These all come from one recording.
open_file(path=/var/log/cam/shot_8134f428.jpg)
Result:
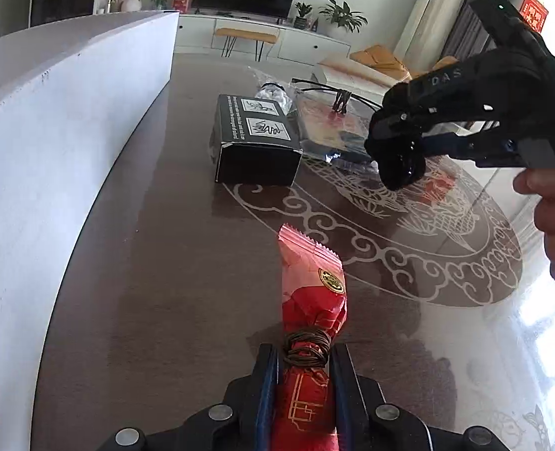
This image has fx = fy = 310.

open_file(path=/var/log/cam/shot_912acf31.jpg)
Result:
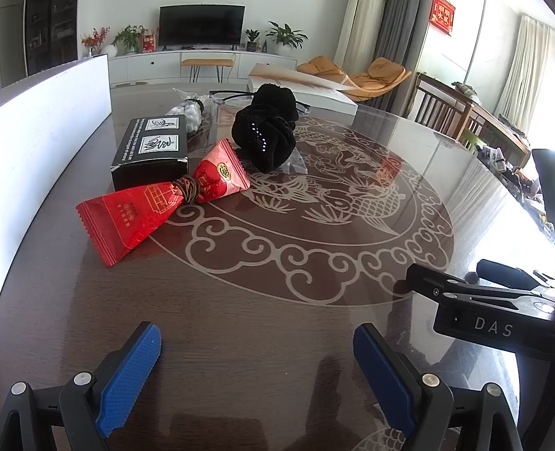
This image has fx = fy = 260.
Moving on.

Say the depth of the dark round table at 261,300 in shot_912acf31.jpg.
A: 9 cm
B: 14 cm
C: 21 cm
B

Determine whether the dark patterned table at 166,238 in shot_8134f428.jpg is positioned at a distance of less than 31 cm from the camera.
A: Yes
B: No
A

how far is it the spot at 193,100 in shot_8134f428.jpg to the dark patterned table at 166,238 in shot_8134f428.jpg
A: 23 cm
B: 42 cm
A

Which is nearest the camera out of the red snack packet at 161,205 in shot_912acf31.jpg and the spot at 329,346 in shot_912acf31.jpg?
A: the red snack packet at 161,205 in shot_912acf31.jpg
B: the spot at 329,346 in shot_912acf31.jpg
B

